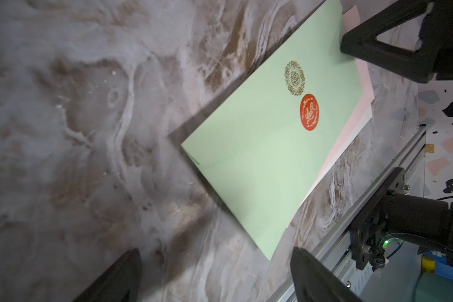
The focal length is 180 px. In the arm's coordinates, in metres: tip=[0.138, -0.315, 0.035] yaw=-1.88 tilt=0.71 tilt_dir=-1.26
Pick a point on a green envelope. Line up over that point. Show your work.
Green envelope: pixel (254, 149)
Where the gripper would land: (194, 239)
Error right in the image ≈ 0.050 m
Error up in the image ≈ 0.052 m
Image right, in the arm's axes = (cos(yaw), sin(yaw)) = (cos(-1.88), sin(-1.88)) = (-0.304, -0.953)
Image up, in the arm's axes = (-sin(yaw), cos(yaw)) = (0.953, -0.304)
Move = error right × image right + error up × image up = 0.050 × (-0.304, -0.953) + 0.052 × (0.953, -0.304) = (0.034, -0.063) m
Goal = tip + move = (0.138, -0.315) + (0.034, -0.063) = (0.172, -0.378) m
Distance to move = √(0.034² + (-0.063)²) = 0.072 m
Already lined up (within 0.02 m)? 0.072 ≥ 0.02, so no
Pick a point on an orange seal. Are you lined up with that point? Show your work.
Orange seal: pixel (310, 111)
Where the gripper would land: (194, 239)
Error right in the image ≈ 0.121 m
Error up in the image ≈ 0.083 m
Image right, in the arm's axes = (cos(yaw), sin(yaw)) = (cos(-1.88), sin(-1.88)) = (-0.304, -0.953)
Image up, in the arm's axes = (-sin(yaw), cos(yaw)) = (0.953, -0.304)
Move = error right × image right + error up × image up = 0.121 × (-0.304, -0.953) + 0.083 × (0.953, -0.304) = (0.042, -0.141) m
Goal = tip + move = (0.138, -0.315) + (0.042, -0.141) = (0.180, -0.456) m
Distance to move = √(0.042² + (-0.141)²) = 0.147 m
Lined up (within 0.02 m)? 0.147 ≥ 0.02, so no
